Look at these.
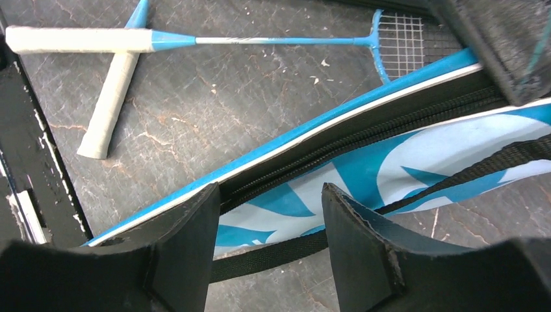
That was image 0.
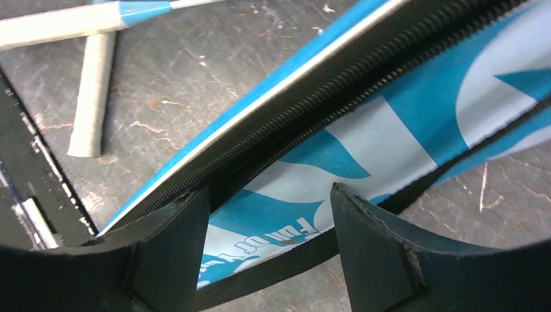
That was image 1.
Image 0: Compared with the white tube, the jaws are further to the right in the image.
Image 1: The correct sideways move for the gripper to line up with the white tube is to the left.
